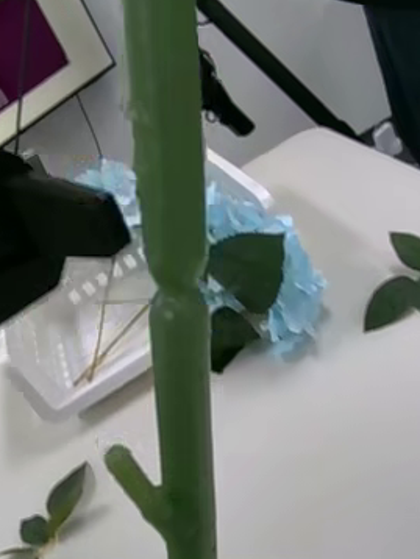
<question>Report the depth value at pixel (339,313).</question>
<answer>0.68 m</answer>
<question>Quick one: depth of the blue flowers near (231,228)?</question>
<answer>0.68 m</answer>
<question>Estimate the camera's range to pixel (42,147).</question>
<answer>2.19 m</answer>
<question>Depth order question: does pixel (60,166) come after pixel (325,458) going away from the camera? (Y/N)</question>
<answer>Y</answer>
<question>Between pixel (99,25) and pixel (5,284), which is further from where the shot was taken?</question>
<answer>Pixel (99,25)</answer>
<question>What's the distance from my viewpoint to pixel (36,558)?</question>
<answer>0.59 m</answer>
